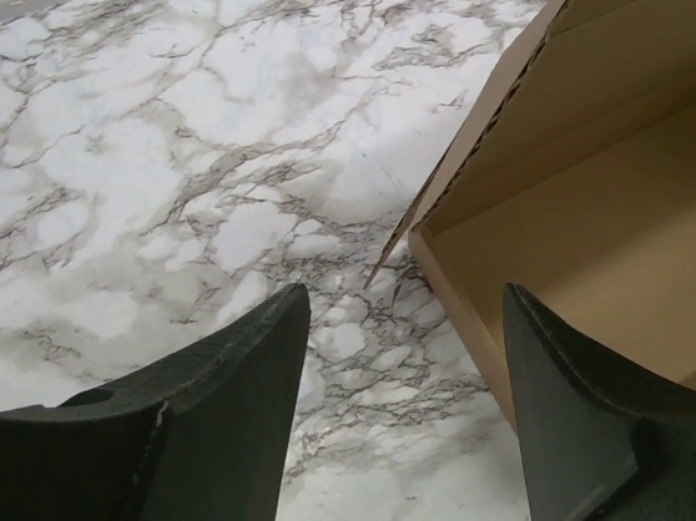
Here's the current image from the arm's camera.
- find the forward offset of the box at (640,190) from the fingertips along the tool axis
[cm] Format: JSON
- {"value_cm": 18.7}
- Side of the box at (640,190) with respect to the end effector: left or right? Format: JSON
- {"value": "right"}
